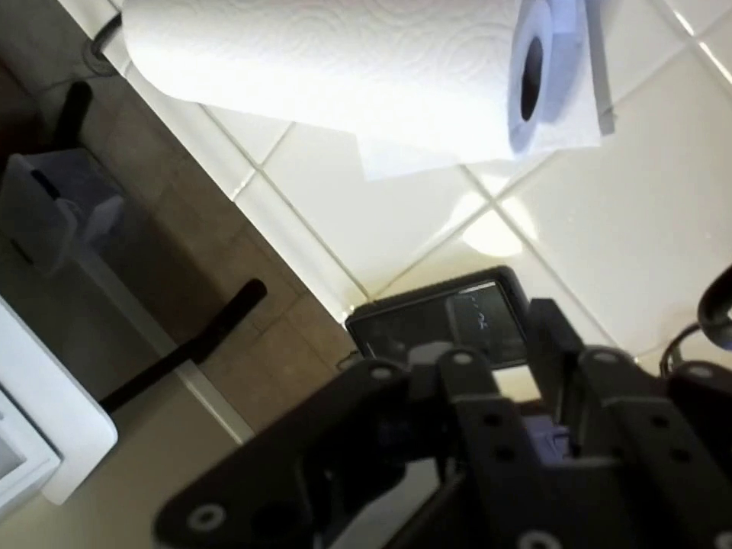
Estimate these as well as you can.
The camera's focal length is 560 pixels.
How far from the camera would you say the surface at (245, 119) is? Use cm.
48.6

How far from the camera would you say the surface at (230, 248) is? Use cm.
205.5

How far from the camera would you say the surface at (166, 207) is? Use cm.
212.3

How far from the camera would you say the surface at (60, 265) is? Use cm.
219.4

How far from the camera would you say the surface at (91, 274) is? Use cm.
245.7

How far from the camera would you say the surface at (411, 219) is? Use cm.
44.6

